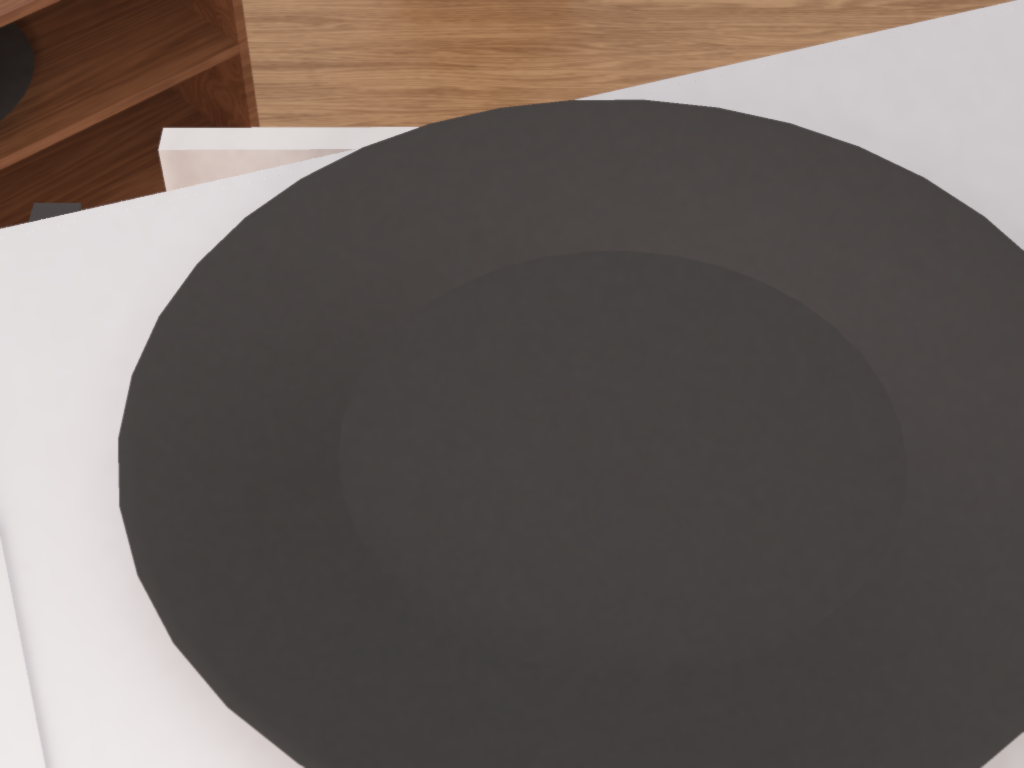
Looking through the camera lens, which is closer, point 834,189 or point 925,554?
point 925,554

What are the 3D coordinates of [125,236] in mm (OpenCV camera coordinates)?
(-108, -41, 498)

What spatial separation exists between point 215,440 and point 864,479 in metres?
0.16

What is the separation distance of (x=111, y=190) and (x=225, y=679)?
4.864ft

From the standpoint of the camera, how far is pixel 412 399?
448mm

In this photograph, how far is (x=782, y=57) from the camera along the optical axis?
0.55m

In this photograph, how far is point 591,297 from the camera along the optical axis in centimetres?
47.3

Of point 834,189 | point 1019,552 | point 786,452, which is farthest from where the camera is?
point 834,189

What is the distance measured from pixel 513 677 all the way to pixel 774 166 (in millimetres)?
180

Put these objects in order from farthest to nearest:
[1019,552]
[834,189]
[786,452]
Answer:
[834,189] → [786,452] → [1019,552]

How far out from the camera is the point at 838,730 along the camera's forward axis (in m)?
0.37

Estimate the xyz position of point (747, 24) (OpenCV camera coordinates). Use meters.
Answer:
(0.360, -0.549, 2.714)

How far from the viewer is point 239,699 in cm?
37.2

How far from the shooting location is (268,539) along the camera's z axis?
0.41 meters

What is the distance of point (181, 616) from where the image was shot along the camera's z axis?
38.7 centimetres

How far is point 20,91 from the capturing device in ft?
5.42

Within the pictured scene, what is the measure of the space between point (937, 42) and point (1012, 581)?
0.728 ft

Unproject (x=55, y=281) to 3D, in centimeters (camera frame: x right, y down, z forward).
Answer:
(-12.5, -2.8, 48.5)

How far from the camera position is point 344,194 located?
1.597 ft

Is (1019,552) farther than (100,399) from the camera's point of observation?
No

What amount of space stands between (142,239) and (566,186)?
0.392 ft

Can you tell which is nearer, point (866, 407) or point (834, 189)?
point (866, 407)

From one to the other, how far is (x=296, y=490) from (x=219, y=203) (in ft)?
0.39
